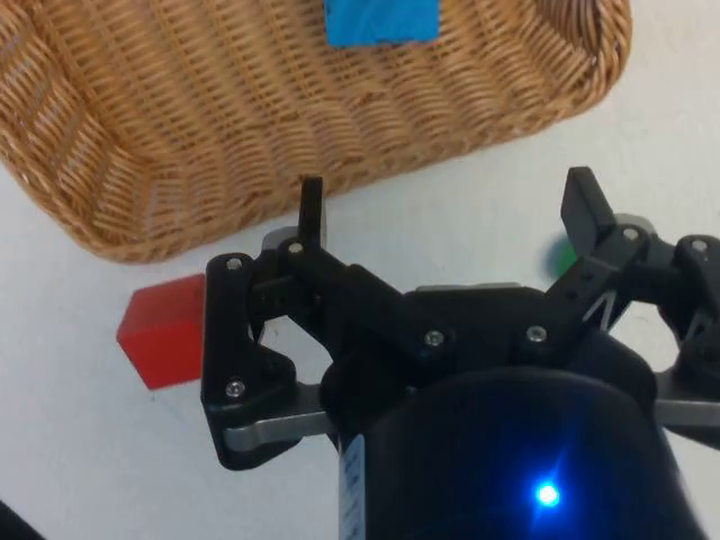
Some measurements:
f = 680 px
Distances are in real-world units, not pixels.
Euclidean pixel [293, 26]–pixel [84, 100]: 11.8 cm
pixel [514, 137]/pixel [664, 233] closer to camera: pixel [514, 137]
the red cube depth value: 41.2 cm
